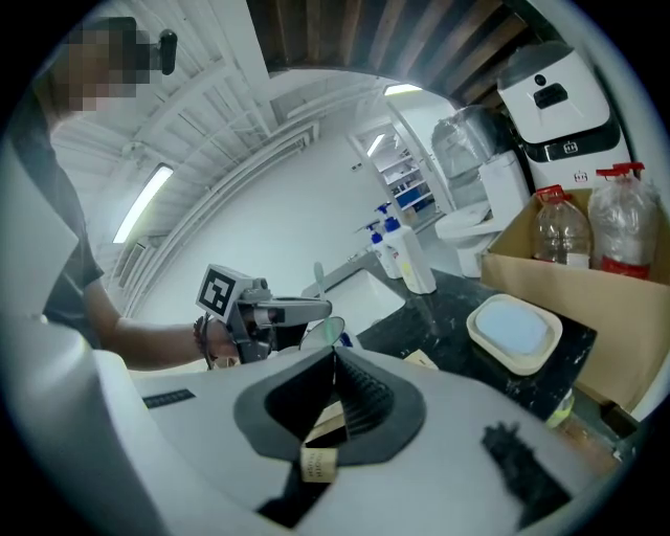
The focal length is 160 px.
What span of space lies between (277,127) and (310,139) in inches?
28.54

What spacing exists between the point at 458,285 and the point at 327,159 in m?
2.73

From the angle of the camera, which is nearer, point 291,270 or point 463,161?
point 463,161

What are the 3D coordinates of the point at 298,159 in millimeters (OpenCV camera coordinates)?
(-607, -1735, 2233)

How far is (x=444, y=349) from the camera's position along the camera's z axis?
0.581 ft

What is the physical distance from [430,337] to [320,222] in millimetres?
2383

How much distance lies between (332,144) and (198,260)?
3061mm

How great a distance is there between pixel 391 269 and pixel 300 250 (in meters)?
2.16

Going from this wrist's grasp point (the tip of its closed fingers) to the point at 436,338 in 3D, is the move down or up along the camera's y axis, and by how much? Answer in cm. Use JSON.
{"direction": "down", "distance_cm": 5.4}

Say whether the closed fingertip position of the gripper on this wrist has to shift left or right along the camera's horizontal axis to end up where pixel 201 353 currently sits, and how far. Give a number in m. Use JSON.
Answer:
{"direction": "left", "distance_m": 0.205}

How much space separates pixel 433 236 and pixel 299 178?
236.1 cm

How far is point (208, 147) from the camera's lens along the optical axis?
1381mm

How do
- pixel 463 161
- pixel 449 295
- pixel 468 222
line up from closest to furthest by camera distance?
pixel 449 295, pixel 468 222, pixel 463 161

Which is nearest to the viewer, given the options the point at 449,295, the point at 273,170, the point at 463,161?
the point at 449,295

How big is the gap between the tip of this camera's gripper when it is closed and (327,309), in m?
0.12

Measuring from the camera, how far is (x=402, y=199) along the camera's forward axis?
14.814 ft

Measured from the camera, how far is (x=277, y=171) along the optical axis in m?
2.22

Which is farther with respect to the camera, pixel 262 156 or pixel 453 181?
pixel 262 156

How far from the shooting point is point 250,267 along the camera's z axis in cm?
240.0

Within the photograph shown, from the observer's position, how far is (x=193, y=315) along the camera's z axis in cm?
238.4

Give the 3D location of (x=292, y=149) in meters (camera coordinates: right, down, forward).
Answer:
(-0.690, -1.853, 2.103)

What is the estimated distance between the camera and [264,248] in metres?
2.38

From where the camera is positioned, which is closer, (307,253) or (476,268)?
(476,268)

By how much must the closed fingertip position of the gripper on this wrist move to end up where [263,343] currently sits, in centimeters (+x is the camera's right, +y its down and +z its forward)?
(-10.1, 6.1, 10.1)

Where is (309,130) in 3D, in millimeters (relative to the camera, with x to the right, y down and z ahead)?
(-403, -2037, 1905)

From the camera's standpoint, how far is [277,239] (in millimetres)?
2383

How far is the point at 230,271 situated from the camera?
0.20m
